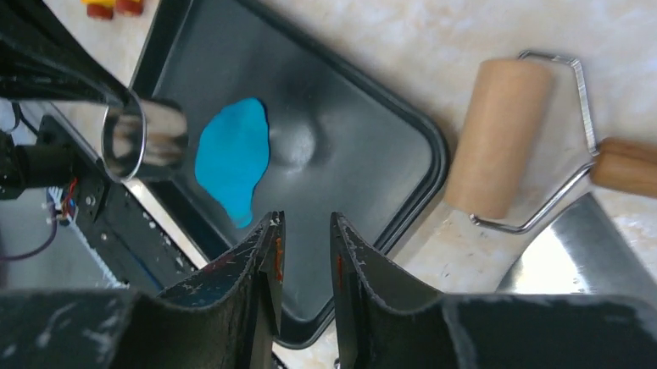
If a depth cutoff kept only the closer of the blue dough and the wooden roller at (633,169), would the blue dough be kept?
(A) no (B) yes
(A)
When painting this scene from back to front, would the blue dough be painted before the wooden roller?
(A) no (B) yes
(B)
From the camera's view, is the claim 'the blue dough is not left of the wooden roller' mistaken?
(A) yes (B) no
(A)
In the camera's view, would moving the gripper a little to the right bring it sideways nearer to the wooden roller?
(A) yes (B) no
(A)
